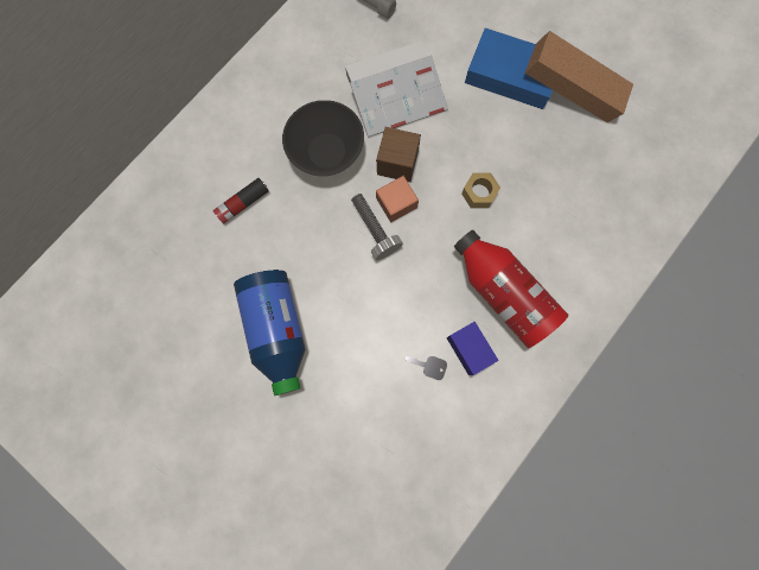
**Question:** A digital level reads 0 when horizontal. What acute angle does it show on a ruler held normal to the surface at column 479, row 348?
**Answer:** 90 deg

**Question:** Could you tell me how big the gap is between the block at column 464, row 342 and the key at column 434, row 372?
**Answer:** 0.6 inches

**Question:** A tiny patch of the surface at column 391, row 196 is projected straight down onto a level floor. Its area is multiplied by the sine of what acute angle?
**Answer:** 90 deg

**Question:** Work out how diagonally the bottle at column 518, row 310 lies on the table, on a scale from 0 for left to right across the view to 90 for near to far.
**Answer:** 50 deg

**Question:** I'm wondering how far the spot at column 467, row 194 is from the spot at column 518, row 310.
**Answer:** 6.2 inches

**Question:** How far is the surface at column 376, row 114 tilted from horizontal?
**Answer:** 19 deg

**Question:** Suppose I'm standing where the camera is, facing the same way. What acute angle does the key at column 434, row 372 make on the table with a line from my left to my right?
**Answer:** 19 deg

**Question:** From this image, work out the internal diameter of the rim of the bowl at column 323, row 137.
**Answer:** 3.7 inches

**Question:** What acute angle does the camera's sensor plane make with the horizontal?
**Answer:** 11 deg

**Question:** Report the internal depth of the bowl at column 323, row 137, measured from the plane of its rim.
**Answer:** 1.3 inches

